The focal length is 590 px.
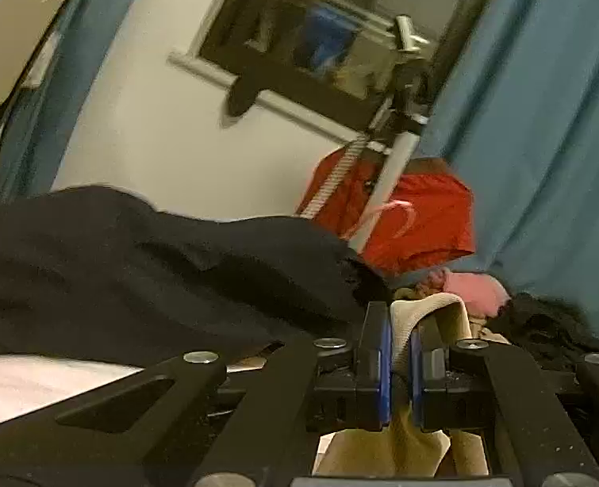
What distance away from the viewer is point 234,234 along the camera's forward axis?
0.539 metres

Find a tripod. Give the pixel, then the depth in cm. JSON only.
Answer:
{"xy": [396, 130], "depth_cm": 113.0}

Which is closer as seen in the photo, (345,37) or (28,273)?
(28,273)

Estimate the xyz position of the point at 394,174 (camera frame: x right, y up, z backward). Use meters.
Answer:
(0.182, 0.131, -1.125)

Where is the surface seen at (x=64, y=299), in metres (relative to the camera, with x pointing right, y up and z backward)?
(-0.184, -0.047, -0.438)

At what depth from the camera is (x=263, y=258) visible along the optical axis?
0.529 meters

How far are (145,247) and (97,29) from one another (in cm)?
137.2

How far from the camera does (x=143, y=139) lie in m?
1.719

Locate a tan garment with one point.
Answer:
(417,439)

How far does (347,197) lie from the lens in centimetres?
122.4

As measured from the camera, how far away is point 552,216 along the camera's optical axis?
1564 mm

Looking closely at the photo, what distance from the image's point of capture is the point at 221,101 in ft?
5.551

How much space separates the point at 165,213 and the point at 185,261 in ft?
0.151

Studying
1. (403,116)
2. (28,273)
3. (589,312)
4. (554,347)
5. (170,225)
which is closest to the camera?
(28,273)

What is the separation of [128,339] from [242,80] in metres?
1.330

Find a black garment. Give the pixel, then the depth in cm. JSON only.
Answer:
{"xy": [94, 281], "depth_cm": 45.1}

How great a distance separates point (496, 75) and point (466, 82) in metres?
0.091

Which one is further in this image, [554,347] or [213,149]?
[213,149]

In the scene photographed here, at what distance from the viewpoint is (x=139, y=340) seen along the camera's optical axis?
461 mm

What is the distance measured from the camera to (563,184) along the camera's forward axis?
1534 millimetres
